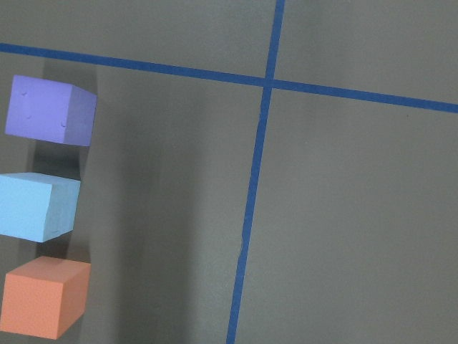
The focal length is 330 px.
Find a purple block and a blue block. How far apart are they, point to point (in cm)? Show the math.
Purple block: at (49, 110), depth ≈ 32.8 cm
Blue block: at (38, 206), depth ≈ 32.7 cm
Difference across the image ≈ 9.5 cm
Depth difference = 32.8 − 32.7 = 0.1 cm
Distance = √(difference across the image² + depth difference²) = √(9.5² + 0.1²) = 9.5 cm
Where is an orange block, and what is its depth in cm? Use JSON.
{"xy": [44, 297], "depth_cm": 33.2}
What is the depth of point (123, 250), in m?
0.39
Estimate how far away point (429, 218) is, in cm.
38.3
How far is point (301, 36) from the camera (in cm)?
38.0
